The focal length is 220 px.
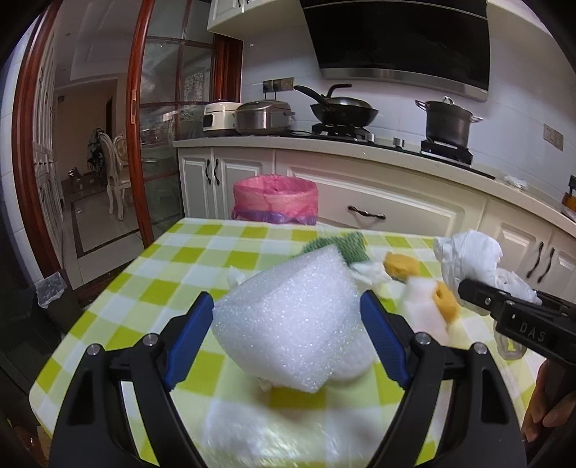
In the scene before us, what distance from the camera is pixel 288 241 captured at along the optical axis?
18.43 inches

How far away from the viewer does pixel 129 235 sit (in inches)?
67.80

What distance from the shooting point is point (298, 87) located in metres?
0.596

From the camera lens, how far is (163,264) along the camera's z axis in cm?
37.1

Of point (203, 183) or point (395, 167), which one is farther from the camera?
point (203, 183)

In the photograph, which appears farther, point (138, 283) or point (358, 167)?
point (358, 167)

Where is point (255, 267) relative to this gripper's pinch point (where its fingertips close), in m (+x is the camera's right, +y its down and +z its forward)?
(-0.055, 0.018, 0.249)

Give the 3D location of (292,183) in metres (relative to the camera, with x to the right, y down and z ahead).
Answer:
(0.018, -0.173, 0.709)

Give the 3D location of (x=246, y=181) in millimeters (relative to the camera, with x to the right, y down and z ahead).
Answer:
(-127, -174, 673)

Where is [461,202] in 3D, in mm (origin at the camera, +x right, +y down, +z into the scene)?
(490, -99, 478)

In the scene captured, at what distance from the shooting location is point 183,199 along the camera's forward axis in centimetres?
130.4

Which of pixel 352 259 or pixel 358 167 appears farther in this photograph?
pixel 358 167

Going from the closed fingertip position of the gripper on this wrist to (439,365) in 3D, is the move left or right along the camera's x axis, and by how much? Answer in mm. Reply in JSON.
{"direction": "right", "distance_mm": 53}

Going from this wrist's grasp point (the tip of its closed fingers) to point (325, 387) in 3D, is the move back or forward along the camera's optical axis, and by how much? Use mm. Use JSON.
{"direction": "forward", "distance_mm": 59}

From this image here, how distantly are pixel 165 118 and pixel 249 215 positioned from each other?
1173mm

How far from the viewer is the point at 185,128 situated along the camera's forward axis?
132.5 centimetres

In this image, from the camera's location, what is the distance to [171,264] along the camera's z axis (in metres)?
0.374

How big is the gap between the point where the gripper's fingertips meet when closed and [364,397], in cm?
15.8

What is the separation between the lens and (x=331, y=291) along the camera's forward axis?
0.108 metres

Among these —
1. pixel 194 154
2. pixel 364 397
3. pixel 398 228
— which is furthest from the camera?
pixel 194 154

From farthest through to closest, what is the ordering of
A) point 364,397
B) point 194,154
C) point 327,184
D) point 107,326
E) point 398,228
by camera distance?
1. point 194,154
2. point 327,184
3. point 398,228
4. point 107,326
5. point 364,397

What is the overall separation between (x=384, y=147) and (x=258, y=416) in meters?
0.681

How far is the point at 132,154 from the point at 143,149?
11.0 centimetres

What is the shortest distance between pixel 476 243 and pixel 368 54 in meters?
1.087

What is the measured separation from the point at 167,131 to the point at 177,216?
63.0 centimetres

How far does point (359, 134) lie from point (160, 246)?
0.795 metres

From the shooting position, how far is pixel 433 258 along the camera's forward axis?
417mm
